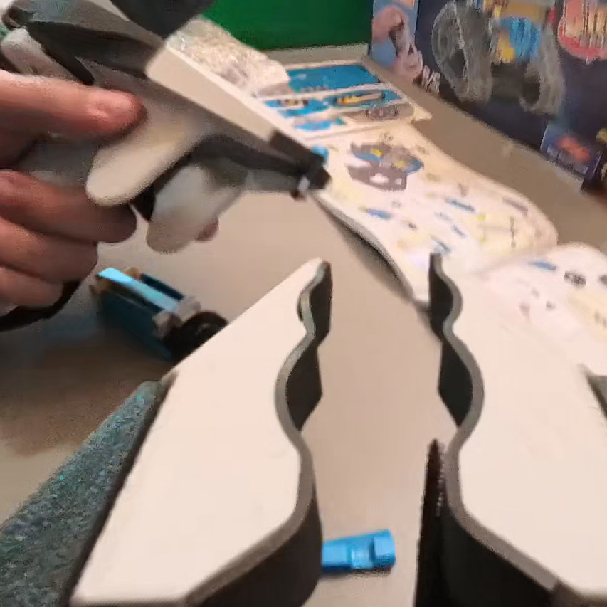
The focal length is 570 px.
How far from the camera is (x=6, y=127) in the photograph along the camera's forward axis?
23.5 centimetres

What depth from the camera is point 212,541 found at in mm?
70

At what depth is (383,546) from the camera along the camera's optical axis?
8.42 inches

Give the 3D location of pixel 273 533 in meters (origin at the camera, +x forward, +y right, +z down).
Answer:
(0.070, -0.003, 0.028)

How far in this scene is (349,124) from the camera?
19.08 inches

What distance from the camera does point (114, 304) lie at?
0.975ft

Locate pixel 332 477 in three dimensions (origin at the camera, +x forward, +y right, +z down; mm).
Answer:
(245, 15, 76)

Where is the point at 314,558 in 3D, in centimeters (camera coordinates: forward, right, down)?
(7.6, 0.2, 3.4)

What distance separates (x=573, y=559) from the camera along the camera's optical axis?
61 mm

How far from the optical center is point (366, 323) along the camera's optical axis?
31.5 centimetres

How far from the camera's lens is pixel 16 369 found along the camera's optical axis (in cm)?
28.1

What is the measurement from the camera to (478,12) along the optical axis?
1.519 ft
